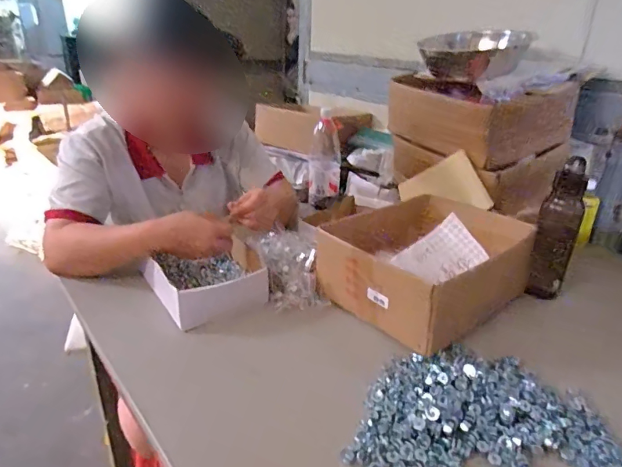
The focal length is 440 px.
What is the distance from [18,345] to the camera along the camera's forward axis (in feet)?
5.523

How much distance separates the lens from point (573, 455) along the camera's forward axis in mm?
473

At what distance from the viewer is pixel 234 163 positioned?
1.019m

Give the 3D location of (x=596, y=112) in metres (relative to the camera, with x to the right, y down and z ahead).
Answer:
(0.615, -0.261, 0.923)

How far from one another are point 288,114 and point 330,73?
0.232 m

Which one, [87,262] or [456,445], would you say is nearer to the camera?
[456,445]

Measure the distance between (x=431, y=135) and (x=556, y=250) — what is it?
0.321m

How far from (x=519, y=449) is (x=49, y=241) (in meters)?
0.773

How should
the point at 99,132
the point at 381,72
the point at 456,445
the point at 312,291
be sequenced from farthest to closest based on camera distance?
the point at 381,72, the point at 99,132, the point at 312,291, the point at 456,445

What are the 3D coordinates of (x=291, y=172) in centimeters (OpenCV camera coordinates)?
(-6.0, -19.0, 136.1)

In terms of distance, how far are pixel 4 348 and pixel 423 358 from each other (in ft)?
5.605

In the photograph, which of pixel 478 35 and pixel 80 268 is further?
pixel 478 35

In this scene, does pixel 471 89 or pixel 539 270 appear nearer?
pixel 539 270

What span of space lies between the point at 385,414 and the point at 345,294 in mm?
222

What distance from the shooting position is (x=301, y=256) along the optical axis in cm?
76.8

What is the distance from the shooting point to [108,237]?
0.728 meters

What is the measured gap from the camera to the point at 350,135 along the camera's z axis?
1.272 meters

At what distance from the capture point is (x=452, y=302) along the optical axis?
1.969 ft

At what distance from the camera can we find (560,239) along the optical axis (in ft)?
2.380

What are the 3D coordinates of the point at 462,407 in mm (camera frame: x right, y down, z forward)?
(180, 206, 512)

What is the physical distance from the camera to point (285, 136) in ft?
4.867

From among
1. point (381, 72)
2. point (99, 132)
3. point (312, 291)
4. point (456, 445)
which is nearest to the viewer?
point (456, 445)

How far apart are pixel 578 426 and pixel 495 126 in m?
0.502
